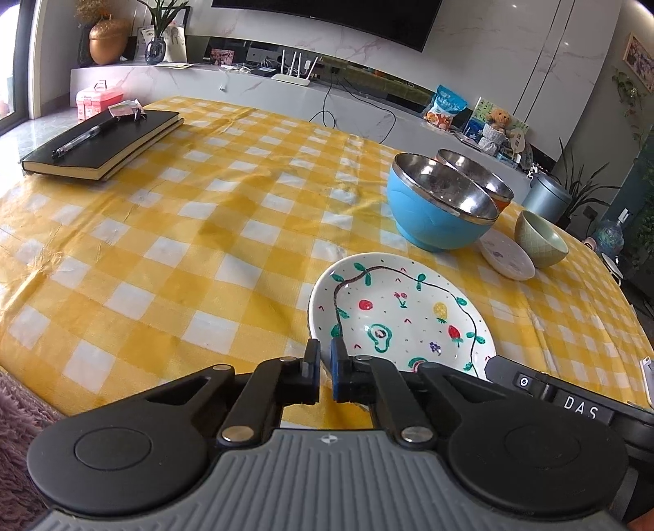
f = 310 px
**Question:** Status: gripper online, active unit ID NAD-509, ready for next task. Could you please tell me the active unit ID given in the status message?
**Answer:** NAD-509

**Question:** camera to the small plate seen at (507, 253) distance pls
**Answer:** 36.4 cm

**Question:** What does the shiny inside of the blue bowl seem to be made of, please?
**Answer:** Metal, likely stainless steel

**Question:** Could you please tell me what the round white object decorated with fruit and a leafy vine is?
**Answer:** A plate

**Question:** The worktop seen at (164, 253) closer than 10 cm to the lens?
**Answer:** no

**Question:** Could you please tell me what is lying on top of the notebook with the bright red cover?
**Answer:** The notebook's cover is actually black, and a pen is lying on it.

